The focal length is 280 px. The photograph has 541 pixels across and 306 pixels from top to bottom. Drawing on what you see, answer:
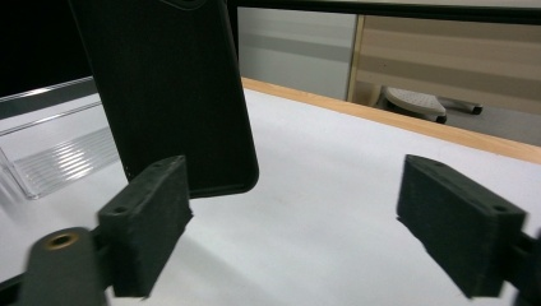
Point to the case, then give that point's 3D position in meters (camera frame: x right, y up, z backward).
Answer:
(172, 89), at (-0.052, 0.034, -0.148)

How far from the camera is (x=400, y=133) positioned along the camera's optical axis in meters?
0.374

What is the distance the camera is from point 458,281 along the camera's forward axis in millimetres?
74

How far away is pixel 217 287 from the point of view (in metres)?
0.192

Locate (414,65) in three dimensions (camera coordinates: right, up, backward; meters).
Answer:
(0.662, 0.400, -1.268)

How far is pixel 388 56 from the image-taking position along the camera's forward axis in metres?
1.317

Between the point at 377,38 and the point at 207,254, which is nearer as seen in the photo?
the point at 207,254

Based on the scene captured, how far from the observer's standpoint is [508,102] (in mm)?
1125

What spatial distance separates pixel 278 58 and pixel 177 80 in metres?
1.598

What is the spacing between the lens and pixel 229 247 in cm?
22.0

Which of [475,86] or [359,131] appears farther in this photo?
[475,86]

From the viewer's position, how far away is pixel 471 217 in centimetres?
6.7

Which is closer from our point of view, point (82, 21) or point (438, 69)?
point (82, 21)

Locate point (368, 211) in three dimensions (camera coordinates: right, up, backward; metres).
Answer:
(0.090, -0.053, -0.253)

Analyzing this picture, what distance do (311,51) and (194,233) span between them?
4.734ft

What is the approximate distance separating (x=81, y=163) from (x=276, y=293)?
0.270m

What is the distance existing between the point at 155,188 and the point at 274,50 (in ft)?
5.526

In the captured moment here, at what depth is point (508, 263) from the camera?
0.214ft
